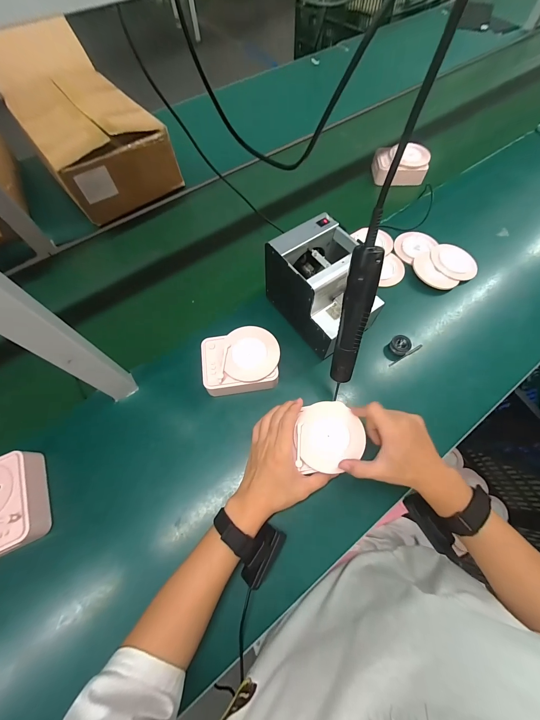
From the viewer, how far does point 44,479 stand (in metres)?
0.408

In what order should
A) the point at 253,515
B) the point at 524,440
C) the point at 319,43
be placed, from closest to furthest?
the point at 253,515
the point at 524,440
the point at 319,43

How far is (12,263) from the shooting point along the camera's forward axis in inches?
22.49

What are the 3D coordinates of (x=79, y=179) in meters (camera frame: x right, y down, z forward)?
(-0.392, -0.371, 0.554)

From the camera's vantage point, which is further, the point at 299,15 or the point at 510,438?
the point at 299,15

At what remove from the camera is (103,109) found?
2.060 feet

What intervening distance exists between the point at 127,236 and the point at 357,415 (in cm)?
70.2

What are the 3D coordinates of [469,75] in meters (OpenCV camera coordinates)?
(0.776, -1.109, 1.050)

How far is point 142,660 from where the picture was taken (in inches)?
11.24

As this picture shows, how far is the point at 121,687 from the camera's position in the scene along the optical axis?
269 millimetres

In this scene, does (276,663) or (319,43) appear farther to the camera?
(319,43)

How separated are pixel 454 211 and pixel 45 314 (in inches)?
37.80

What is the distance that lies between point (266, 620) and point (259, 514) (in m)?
0.144

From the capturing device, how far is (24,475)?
38.4cm

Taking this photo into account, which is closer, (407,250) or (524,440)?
(407,250)

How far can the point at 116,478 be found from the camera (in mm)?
673

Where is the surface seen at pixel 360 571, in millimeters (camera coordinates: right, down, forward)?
(126, 297, 378)

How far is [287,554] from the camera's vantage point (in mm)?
396

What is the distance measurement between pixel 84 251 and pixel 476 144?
1527mm

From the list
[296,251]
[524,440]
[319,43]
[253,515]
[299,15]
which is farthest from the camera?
[299,15]

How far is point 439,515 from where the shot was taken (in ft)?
1.136

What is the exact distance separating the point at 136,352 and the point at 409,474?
0.501 meters

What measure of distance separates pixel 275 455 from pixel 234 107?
3.677 feet
